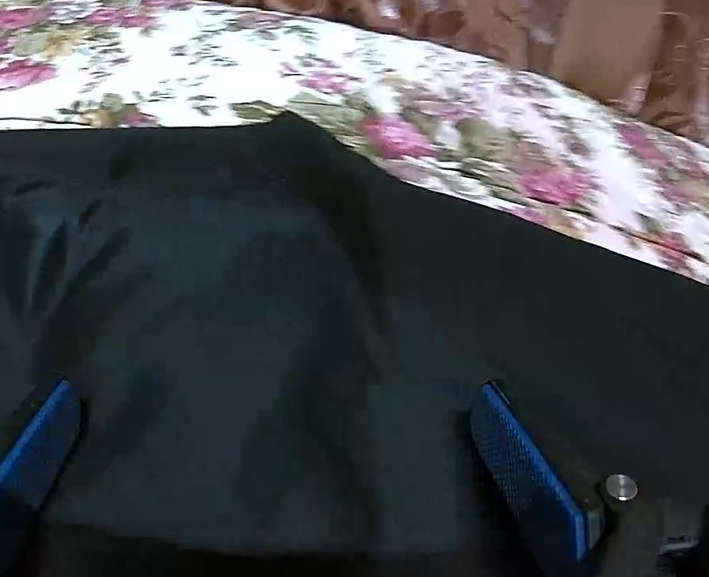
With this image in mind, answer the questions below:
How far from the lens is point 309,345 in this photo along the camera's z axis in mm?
138

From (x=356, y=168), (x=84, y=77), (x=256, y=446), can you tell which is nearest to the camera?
(x=256, y=446)

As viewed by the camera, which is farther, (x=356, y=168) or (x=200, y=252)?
(x=356, y=168)

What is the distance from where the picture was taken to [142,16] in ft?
1.097

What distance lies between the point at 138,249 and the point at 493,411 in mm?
116

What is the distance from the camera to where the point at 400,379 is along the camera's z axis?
14.0 centimetres

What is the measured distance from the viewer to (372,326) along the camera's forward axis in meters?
0.150

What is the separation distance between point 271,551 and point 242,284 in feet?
0.262

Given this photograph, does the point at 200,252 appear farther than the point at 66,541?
Yes

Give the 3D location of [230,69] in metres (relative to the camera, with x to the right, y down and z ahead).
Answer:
(-0.079, -0.143, 0.288)

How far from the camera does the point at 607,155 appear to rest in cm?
36.1

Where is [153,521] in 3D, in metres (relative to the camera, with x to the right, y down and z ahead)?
(-0.042, 0.053, 0.093)

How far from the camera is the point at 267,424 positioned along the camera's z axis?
0.118 m

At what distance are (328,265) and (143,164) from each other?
0.082 meters

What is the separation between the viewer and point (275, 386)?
0.414ft

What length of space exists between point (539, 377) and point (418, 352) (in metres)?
0.041

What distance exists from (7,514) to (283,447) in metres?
0.067

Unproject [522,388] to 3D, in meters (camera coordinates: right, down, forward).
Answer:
(0.053, 0.032, 0.143)

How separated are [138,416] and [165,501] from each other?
2.4cm

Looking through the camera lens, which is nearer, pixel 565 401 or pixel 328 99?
pixel 565 401

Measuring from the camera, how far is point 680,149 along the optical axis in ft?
1.470

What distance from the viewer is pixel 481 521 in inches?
4.22

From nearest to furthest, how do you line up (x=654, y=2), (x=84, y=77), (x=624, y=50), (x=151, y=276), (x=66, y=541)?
(x=66, y=541), (x=151, y=276), (x=84, y=77), (x=654, y=2), (x=624, y=50)
